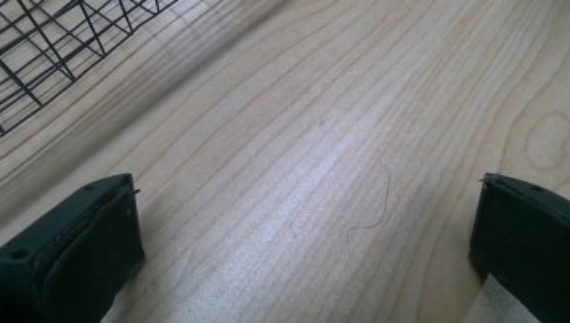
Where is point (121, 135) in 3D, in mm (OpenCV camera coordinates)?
(-53, -8, 111)

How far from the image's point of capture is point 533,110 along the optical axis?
0.12 m

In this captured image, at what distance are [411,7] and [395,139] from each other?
6.3cm

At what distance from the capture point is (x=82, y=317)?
2.43 inches

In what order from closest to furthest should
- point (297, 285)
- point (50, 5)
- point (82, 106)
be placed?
point (297, 285) → point (82, 106) → point (50, 5)

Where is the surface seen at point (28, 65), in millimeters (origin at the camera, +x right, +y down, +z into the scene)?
(-94, -35, 122)

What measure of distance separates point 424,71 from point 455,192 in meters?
0.05

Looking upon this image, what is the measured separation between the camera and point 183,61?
126 millimetres

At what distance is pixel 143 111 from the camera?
11.5 centimetres

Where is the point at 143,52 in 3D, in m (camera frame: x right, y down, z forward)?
(-0.052, -0.040, 0.127)

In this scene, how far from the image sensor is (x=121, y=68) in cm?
12.3

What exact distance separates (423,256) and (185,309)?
0.214 ft

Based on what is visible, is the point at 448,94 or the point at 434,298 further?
the point at 448,94

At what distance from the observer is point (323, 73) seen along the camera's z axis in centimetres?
12.6

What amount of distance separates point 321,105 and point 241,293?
0.214ft

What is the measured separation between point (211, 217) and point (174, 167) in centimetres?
2.1

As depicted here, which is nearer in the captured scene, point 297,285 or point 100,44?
point 297,285

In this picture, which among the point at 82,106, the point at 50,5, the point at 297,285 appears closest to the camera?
the point at 297,285

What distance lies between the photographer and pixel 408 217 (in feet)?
0.33

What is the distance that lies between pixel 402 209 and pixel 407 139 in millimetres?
25

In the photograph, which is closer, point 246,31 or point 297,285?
point 297,285

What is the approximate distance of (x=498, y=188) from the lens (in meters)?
0.08

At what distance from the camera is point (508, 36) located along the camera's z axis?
0.449ft
